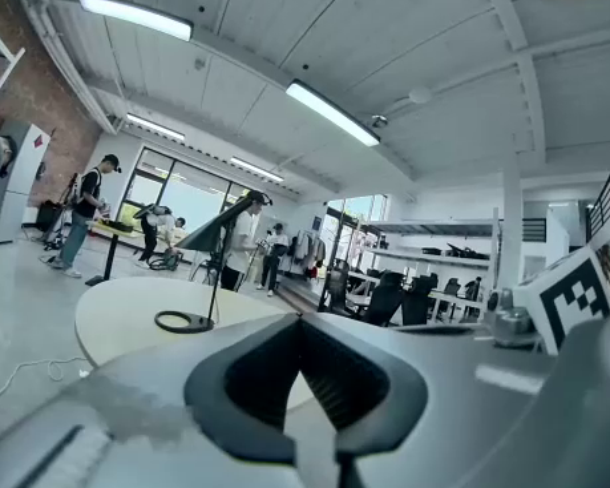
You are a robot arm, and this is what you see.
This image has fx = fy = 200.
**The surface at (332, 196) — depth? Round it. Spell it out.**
Four hundred twelve centimetres

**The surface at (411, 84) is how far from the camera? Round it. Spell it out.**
One hundred twenty-nine centimetres

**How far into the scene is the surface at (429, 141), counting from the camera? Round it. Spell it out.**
One hundred ninety-eight centimetres

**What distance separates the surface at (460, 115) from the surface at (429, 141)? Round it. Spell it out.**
Fifty-five centimetres

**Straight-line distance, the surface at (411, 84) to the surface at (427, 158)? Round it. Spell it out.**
One hundred twenty-nine centimetres

